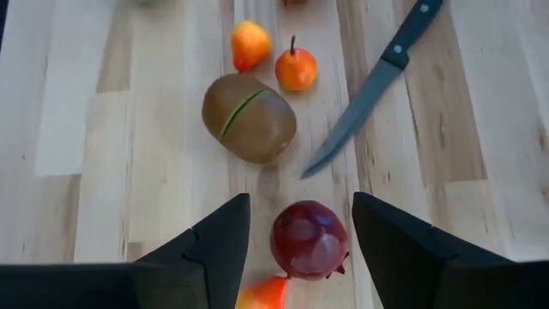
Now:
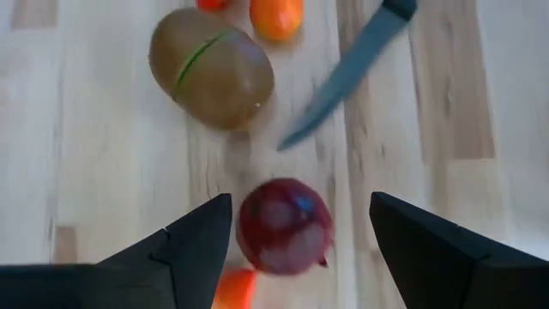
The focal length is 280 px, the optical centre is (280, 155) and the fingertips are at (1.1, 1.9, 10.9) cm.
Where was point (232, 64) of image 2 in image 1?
[265, 115]
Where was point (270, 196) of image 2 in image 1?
[295, 215]
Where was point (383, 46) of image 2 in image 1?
[383, 91]
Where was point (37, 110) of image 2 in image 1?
[114, 152]
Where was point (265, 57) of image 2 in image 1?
[289, 107]
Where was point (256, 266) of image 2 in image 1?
[288, 273]
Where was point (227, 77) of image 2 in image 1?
[261, 125]
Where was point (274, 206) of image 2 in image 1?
[299, 223]
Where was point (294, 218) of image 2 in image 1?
[315, 233]
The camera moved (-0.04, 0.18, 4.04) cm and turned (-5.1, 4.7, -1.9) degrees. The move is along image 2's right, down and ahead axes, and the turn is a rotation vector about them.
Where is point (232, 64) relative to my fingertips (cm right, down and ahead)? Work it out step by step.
Match in image 1: (265, 115)
Lens distortion: small
With the camera's turn undone = (265, 115) rotated by (5.1, -4.7, 1.9) degrees = (243, 88)
Parallax in y = 88 − 64 = 24 px
Pixels from centre = 88 − 155 = -67 px
Depth = (focal length × move down − pixels from centre × move ahead) ÷ parallax = (280 × 0.18 − (-67) × 4.04) ÷ 24 = (50.4 − (-270.68)) ÷ 24 = 321.08 ÷ 24 = 13.4 cm
Right of the camera = (x − centre x) × depth ÷ focal length = (232 − 280) × 13.4 ÷ 280 = -2.3 cm
Down from the camera = (y − centre y) × depth ÷ focal length = (64 − 155) × 13.4 ÷ 280 = -4.4 cm
Offset = (right, down, depth) − fingertips = (-2.3, -4.4, 13.4) − (1.1, 1.9, 10.9) = (-3.4, -6.3, 2.5) cm
Would the fingertips close on that exact spot? no
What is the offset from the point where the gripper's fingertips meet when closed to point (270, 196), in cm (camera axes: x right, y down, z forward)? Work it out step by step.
Match in image 1: (295, 215)
Lens distortion: small
With the camera's turn undone = (295, 215) rotated by (5.1, -4.7, 1.9) degrees = (270, 189)
Parallax in y = 189 − 196 = -7 px, too small to triangulate
Depth ≈ 13.9 cm
Right of the camera = (x − centre x) × depth ÷ focal length = (270 − 280) × 13.9 ÷ 280 = -0.5 cm
Down from the camera = (y − centre y) × depth ÷ focal length = (196 − 155) × 13.9 ÷ 280 = 2.0 cm
Offset = (right, down, depth) − fingertips = (-0.5, 2.0, 13.9) − (1.1, 1.9, 10.9) = (-1.6, 0.1, 3.0) cm
Would the fingertips close on that exact spot? no
